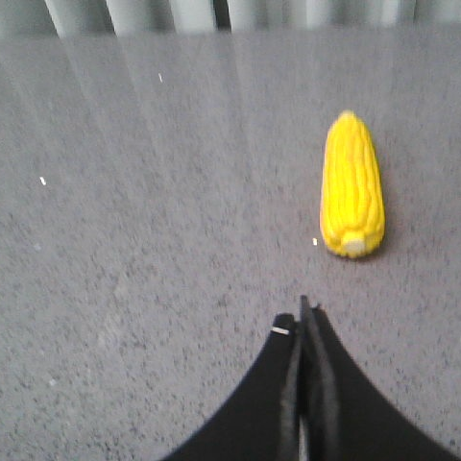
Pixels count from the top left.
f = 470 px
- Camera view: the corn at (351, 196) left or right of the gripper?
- right
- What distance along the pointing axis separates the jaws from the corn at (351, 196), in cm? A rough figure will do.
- 25cm
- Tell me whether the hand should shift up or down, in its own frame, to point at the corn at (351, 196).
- down
